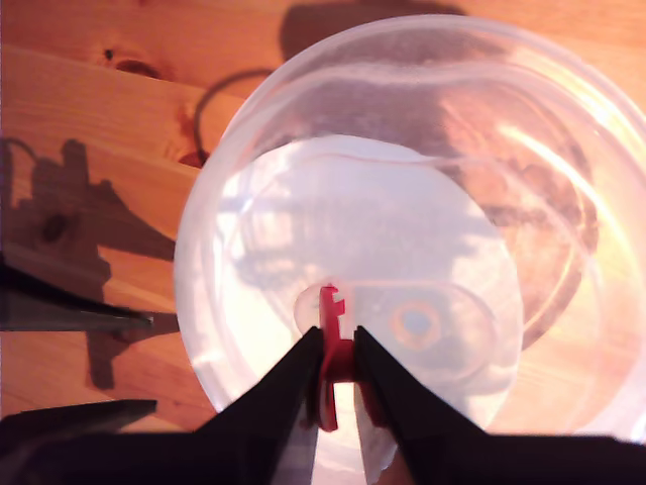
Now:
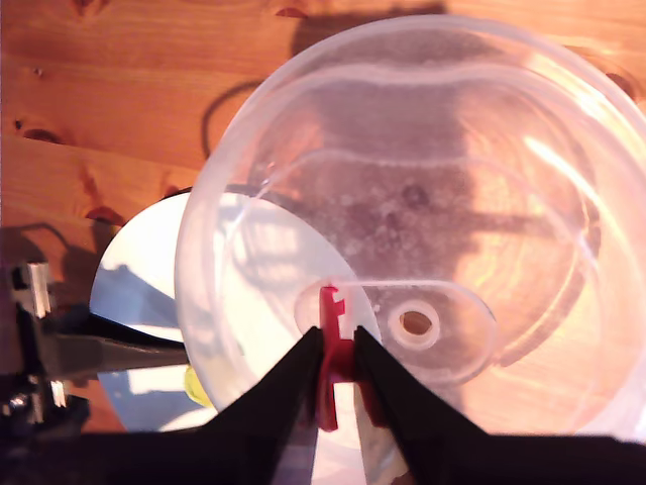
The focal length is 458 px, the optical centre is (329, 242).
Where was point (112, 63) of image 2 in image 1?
out of view
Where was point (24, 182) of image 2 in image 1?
[111, 118]
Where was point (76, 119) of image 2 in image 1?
[177, 51]
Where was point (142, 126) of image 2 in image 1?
[255, 63]
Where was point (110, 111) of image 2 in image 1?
[219, 44]
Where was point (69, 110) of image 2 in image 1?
[170, 41]
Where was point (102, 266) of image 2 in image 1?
hidden
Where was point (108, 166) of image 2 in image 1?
[210, 105]
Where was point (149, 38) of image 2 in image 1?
out of view
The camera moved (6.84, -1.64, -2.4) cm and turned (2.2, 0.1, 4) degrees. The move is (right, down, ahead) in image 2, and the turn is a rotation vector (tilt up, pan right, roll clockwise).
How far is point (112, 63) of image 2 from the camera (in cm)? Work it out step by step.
Same point in image 1: out of view, so can't triangulate
Depth by eye ≈ 29.2 cm
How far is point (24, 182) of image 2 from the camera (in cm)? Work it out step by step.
Same point in image 1: (111, 118)
Lens distortion: small
Corrected for the turn = (111, 118) rotated by (-2.2, -0.1, -4) degrees = (105, 152)
Parallax in x = 105 − 24 = 81 px
Pixels from centre = 105 − 329 = -224 px
Depth = (focal length × move right − pixels from centre × move ahead) ÷ parallax = (458 × 6.84 − (-224) × (-2.4)) ÷ 81 = (3132.72 − 537.6) ÷ 81 = 2595.12 ÷ 81 = 32.0 cm
